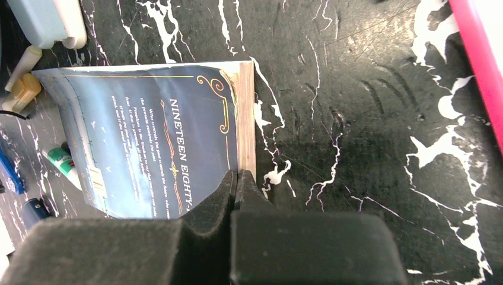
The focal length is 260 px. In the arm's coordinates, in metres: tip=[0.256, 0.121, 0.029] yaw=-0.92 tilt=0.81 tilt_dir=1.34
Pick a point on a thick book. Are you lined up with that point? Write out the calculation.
Thick book: pixel (158, 118)
Going straight down, the gripper lands at: (255, 165)
Error right in the image ≈ -0.063 m
Error up in the image ≈ 0.028 m
Image right, in the arm's axes = (cos(yaw), sin(yaw)) = (cos(-0.92), sin(-0.92)) = (0.606, -0.796)
Image up, in the arm's axes = (-sin(yaw), cos(yaw)) = (0.796, 0.606)
Move = error right · image right + error up · image up = -0.063 · (0.606, -0.796) + 0.028 · (0.796, 0.606) = (-0.016, 0.067) m
Goal = tip + move = (0.256, 0.121) + (-0.016, 0.067) = (0.240, 0.188) m
Distance to move = √((-0.016)² + 0.067²) = 0.069 m
Lined up (within 0.02 m)? 0.069 ≥ 0.02, so no
